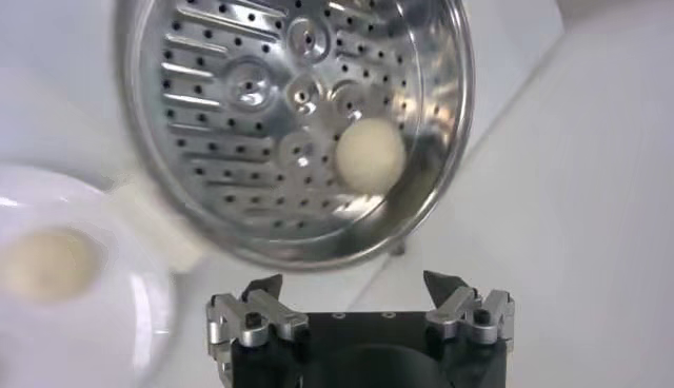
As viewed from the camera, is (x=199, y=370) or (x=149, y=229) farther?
(x=199, y=370)

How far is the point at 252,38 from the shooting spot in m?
0.305

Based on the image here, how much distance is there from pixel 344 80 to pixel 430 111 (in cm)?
9.5

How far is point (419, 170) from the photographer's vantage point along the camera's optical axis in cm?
35.6

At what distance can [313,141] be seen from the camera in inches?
13.44

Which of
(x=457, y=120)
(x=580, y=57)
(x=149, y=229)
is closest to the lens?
(x=149, y=229)

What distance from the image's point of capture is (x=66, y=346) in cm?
40.2

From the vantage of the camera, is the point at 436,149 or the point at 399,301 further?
the point at 399,301

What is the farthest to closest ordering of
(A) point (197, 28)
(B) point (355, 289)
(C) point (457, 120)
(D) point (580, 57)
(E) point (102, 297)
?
(D) point (580, 57), (B) point (355, 289), (E) point (102, 297), (C) point (457, 120), (A) point (197, 28)

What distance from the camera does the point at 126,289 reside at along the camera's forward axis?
0.417 meters

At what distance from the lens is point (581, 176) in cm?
46.7

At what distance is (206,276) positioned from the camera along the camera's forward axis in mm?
465

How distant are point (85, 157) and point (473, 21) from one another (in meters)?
0.612

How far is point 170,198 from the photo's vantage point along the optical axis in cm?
24.7

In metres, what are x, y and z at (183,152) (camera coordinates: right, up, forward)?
(-0.134, 0.041, 0.297)

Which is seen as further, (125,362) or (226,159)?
(125,362)

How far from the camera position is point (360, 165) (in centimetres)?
33.1

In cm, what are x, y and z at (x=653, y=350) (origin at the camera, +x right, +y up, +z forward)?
(28.1, -13.4, 30.8)

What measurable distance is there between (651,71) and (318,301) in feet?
1.973

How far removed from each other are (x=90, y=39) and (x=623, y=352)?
0.626 metres

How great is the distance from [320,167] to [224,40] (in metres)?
0.141

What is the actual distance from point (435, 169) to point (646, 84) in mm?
401

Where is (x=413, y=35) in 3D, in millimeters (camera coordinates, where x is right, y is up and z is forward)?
(77, 173, 363)
